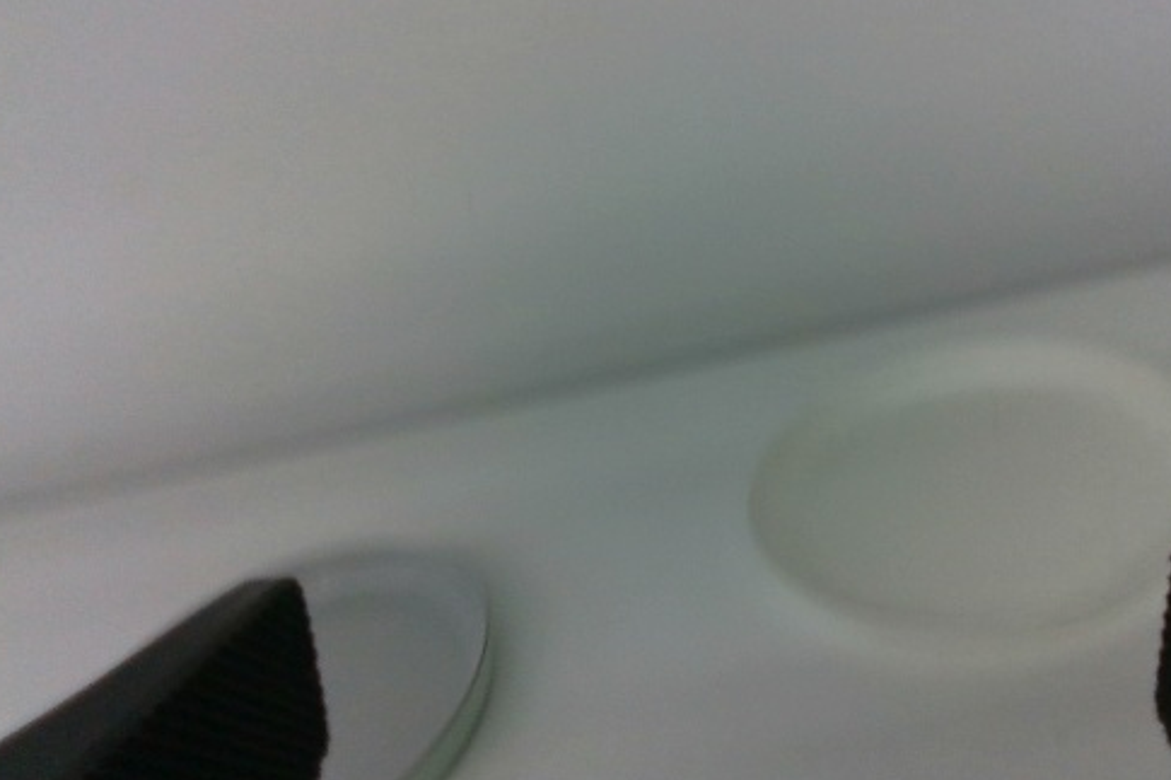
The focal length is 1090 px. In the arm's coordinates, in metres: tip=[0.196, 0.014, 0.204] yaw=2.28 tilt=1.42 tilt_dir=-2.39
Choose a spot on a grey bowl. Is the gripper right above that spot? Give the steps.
Grey bowl: at (394, 648)
Going straight down, the gripper lands: below the picture
Error right in the picture: about -0.187 m
Error up in the picture: about 0.252 m
Picture right, in the arm's axes = (cos(yaw), sin(yaw)) = (cos(2.28), sin(2.28)) = (-0.651, 0.759)
Picture up, in the arm's axes = (-sin(yaw), cos(yaw)) = (-0.759, -0.651)
Move = error right * picture right + error up * picture up = -0.187 * (-0.651, 0.759) + 0.252 * (-0.759, -0.651) = (-0.070, -0.306) m
New position = tip + move = (0.196, 0.014) + (-0.070, -0.306) = (0.126, -0.292) m
Length of the move = sqrt((-0.070)^2 + (-0.306)^2) = 0.314 m
Lined up (within 0.02 m)? 0.314 >= 0.02, so no
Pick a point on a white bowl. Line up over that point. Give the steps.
White bowl: at (988, 501)
Going straight down, the gripper lands: below the picture
Error right in the picture: about 0.064 m
Error up in the picture: about 0.288 m
Picture right, in the arm's axes = (cos(yaw), sin(yaw)) = (cos(2.28), sin(2.28)) = (-0.651, 0.759)
Picture up, in the arm's axes = (-sin(yaw), cos(yaw)) = (-0.759, -0.651)
Move = error right * picture right + error up * picture up = 0.064 * (-0.651, 0.759) + 0.288 * (-0.759, -0.651) = (-0.260, -0.139) m
New position = tip + move = (0.196, 0.014) + (-0.260, -0.139) = (-0.064, -0.125) m
Length of the move = sqrt((-0.260)^2 + (-0.139)^2) = 0.295 m
Lined up before moving (within 0.02 m)? 0.295 >= 0.02, so no
